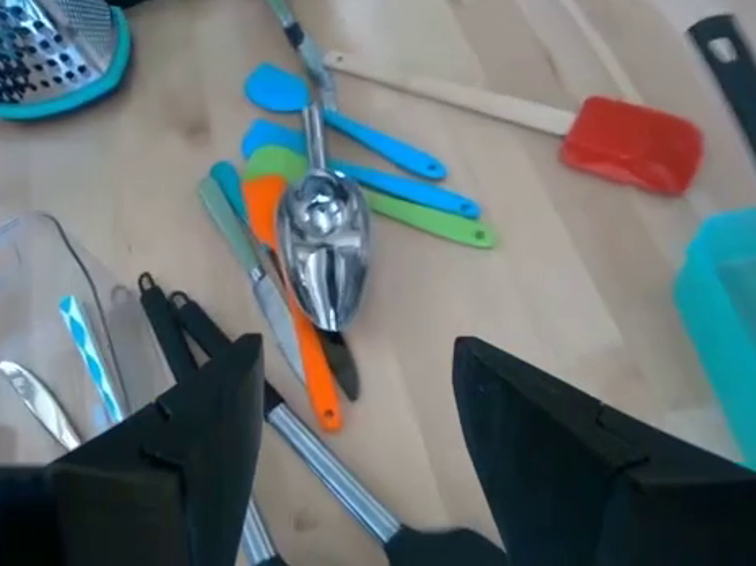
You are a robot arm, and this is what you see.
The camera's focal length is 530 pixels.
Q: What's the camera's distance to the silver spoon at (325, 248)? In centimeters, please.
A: 36.6 centimeters
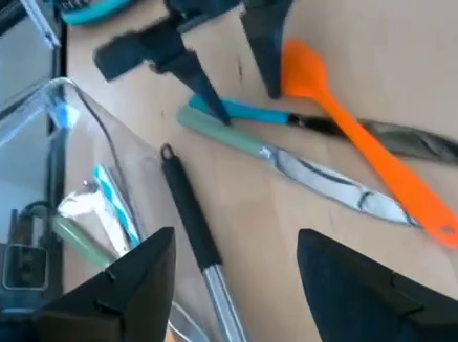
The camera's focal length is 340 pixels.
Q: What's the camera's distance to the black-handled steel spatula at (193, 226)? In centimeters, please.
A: 27.3 centimeters
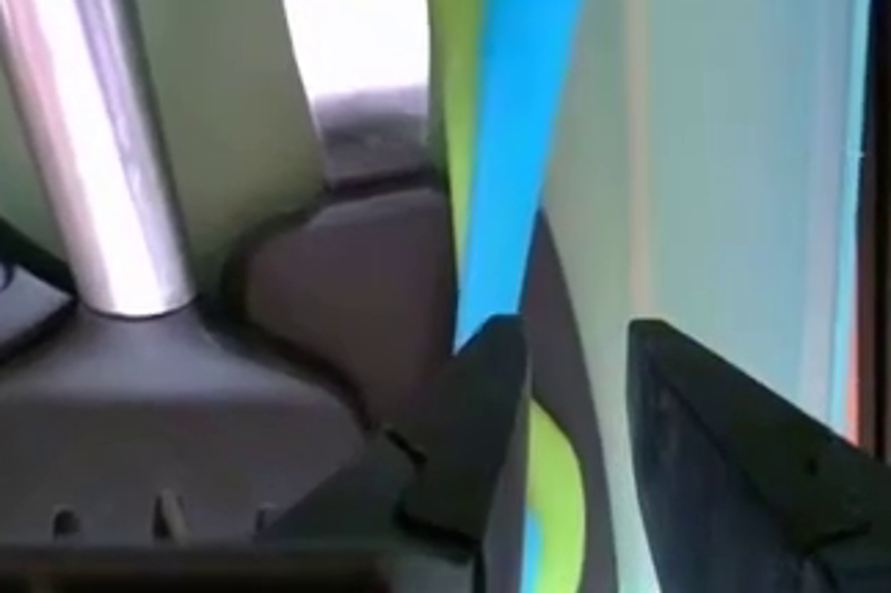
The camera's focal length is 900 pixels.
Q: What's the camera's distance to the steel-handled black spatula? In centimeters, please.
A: 15.3 centimeters
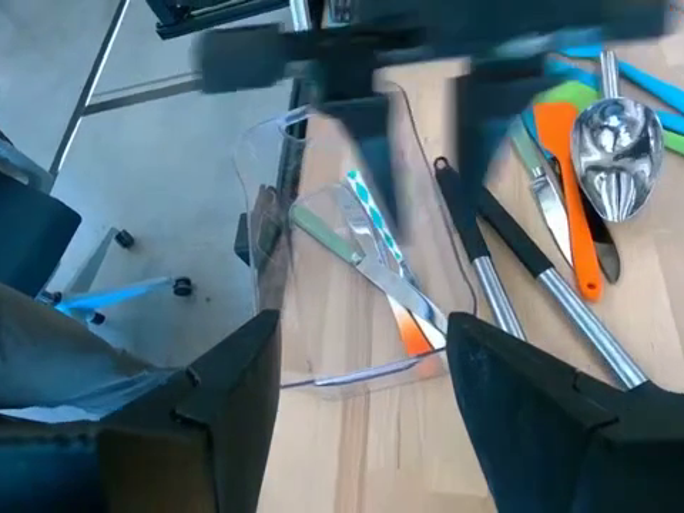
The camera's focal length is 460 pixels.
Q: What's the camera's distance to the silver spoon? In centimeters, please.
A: 38.8 centimeters
